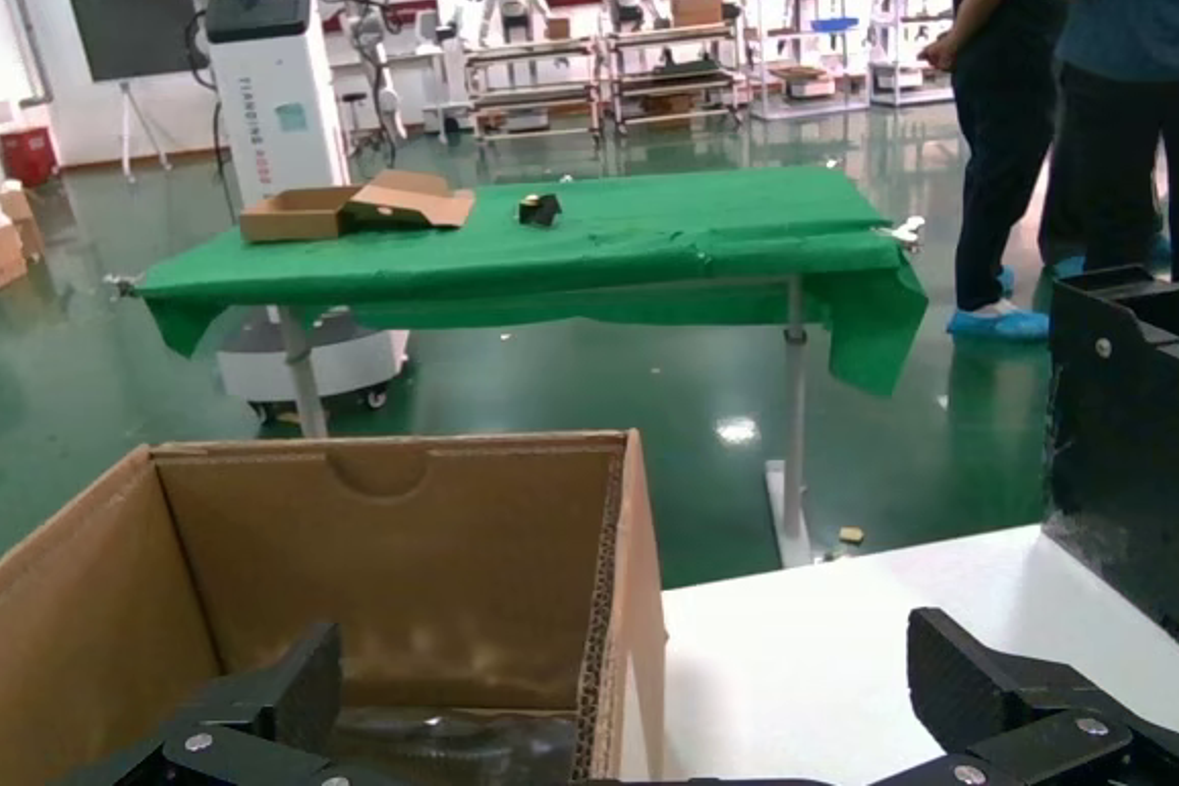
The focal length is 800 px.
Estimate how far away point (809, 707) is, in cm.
40.0
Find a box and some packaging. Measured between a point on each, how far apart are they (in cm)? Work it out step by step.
Box: pixel (481, 567), depth ~ 37.1 cm
Packaging: pixel (410, 200), depth ~ 148.2 cm
Offset in the image plane ~ 38.6 cm
Depth offset = 148.2 - 37.1 = 111.1 cm
Straight-line distance = sqrt(offset in the image plane**2 + depth offset**2) = sqrt(38.6**2 + 111.1**2) = 117.6 cm
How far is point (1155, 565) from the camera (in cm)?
41.6
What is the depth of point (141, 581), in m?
0.360
